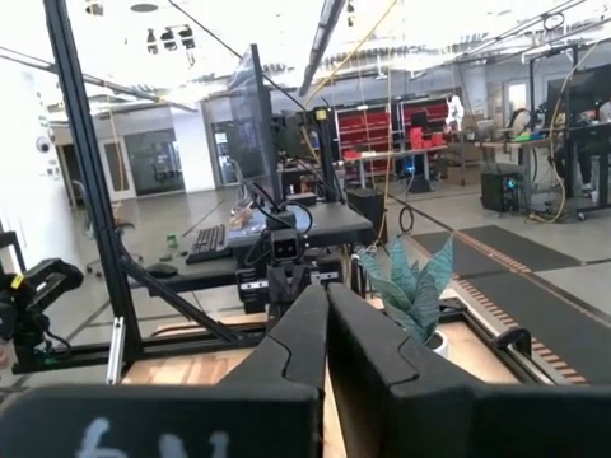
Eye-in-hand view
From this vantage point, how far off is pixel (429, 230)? Approximately 4.96 meters
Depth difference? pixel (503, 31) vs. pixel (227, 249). Approximately 3.85 meters
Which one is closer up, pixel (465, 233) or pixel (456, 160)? Pixel (465, 233)
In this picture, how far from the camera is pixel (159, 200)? Approximately 5.09 meters
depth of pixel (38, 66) Approximately 4.36 meters
